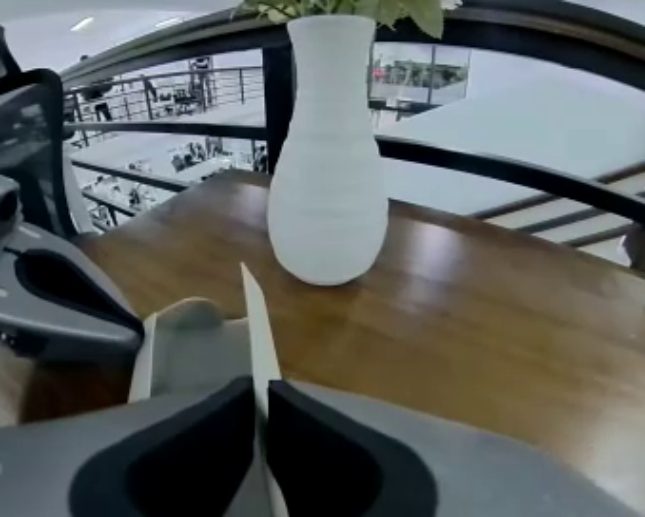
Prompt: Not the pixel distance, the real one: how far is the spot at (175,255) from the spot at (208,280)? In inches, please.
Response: around 2.4 in

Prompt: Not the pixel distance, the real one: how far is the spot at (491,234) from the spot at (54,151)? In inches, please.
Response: around 35.0 in

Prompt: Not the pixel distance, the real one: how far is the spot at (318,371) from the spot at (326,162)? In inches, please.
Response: around 5.6 in

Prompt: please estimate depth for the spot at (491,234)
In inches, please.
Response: around 13.5 in

